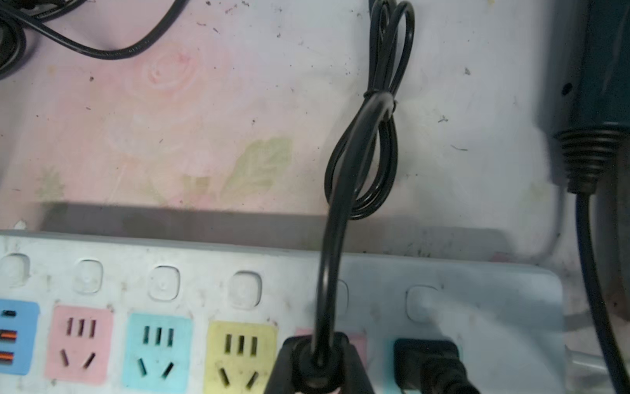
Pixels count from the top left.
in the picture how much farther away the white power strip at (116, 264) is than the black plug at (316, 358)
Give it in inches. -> Approx. 2.0 inches
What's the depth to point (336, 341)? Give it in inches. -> Approx. 3.3 inches
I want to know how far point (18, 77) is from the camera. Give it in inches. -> Approx. 7.4 inches
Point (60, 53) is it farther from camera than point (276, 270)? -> Yes
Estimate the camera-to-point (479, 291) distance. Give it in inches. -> Approx. 4.6 inches
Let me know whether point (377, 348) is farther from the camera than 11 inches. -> No
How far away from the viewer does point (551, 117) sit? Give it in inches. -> Approx. 6.1 inches
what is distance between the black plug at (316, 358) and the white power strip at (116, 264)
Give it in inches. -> Approx. 4.5 inches
